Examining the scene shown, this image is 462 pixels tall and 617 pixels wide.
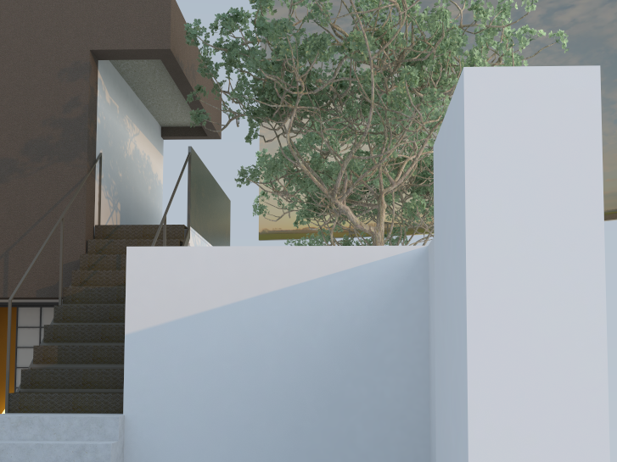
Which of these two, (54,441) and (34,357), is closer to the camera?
(54,441)

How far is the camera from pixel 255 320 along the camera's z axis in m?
6.66

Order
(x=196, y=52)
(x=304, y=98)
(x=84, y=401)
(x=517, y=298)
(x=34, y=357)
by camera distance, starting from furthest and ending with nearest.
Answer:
1. (x=196, y=52)
2. (x=304, y=98)
3. (x=34, y=357)
4. (x=84, y=401)
5. (x=517, y=298)

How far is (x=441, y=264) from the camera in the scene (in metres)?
3.32

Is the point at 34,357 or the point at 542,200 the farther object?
the point at 34,357

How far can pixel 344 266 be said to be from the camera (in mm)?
6703

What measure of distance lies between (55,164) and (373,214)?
328 inches

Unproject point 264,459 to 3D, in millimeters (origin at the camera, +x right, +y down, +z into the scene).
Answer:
(-390, 2012, 6436)

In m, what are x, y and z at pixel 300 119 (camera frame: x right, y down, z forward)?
(-0.09, -1.28, 8.90)

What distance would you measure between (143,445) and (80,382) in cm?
101

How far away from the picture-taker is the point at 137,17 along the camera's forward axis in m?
9.54

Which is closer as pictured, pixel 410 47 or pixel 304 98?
pixel 410 47

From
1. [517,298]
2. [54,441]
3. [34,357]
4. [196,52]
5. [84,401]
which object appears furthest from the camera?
[196,52]

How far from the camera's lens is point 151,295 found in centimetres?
675

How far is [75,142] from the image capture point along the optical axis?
366 inches

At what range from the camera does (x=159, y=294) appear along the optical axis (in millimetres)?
6748

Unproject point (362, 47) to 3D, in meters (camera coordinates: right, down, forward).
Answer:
(0.55, -1.85, 7.81)

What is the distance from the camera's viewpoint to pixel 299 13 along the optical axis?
2252 centimetres

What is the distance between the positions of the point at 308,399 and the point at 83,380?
7.25 ft

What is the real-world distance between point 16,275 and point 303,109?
12.9 ft

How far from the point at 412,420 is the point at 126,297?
278 cm

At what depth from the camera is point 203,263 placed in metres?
6.78

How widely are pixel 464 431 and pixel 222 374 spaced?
4.24m
